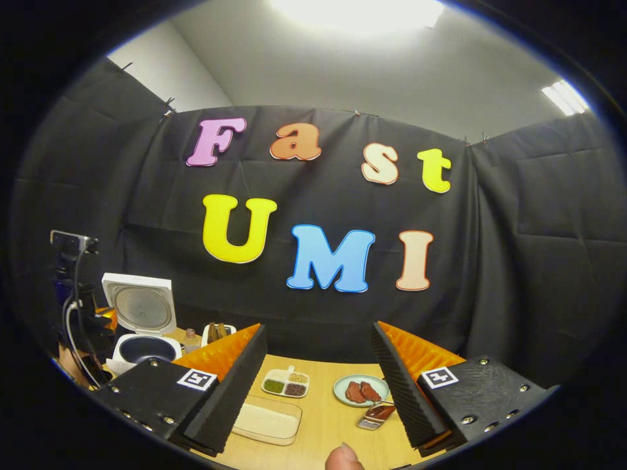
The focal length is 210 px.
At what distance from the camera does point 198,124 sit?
81.4cm

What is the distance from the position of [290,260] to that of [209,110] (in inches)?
38.90

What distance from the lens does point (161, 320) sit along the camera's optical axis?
0.48 m

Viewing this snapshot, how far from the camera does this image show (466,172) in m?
0.88

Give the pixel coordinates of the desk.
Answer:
[326, 425]

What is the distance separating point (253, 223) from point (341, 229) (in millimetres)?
356

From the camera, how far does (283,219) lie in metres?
0.83

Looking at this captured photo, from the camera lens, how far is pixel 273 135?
85.8 centimetres

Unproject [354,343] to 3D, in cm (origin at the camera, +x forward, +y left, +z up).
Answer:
(81.6, -18.1, -55.4)

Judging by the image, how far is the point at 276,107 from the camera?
874 mm

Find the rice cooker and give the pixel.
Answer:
[144,326]

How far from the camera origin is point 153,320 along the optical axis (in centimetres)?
46.9

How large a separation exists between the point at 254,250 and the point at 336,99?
255.2cm

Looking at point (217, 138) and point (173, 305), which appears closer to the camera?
point (173, 305)

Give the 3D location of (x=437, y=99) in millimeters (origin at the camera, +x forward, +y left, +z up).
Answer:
(1681, -1492, 1888)

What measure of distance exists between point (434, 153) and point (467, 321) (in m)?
0.98

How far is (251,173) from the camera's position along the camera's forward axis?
0.83 m

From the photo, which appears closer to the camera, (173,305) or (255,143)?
(173,305)

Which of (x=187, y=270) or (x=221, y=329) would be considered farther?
(x=187, y=270)
